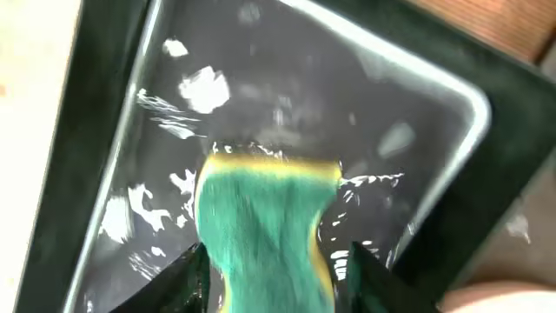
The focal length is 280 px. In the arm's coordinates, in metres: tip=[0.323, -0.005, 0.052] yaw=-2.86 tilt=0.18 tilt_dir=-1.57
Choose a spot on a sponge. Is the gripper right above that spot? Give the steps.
Sponge: pixel (265, 227)
Where the gripper would land: (272, 202)
Gap right in the image: about -0.003 m
Gap up in the image: about -0.012 m
Image right, in the arm's axes = (cos(yaw), sin(yaw)) = (cos(-2.86), sin(-2.86)) = (-0.961, -0.278)
Image up, in the arm's axes = (-sin(yaw), cos(yaw)) = (0.278, -0.961)
Move = gap right * image right + gap up * image up = -0.003 * (-0.961, -0.278) + (-0.012) * (0.278, -0.961) = (0.000, 0.012) m
New position = tip + move = (0.323, -0.005) + (0.000, 0.012) = (0.323, 0.007) m
Length of the move = sqrt(0.000^2 + 0.012^2) = 0.012 m
Lined up (within 0.02 m)? 0.012 < 0.02, so yes
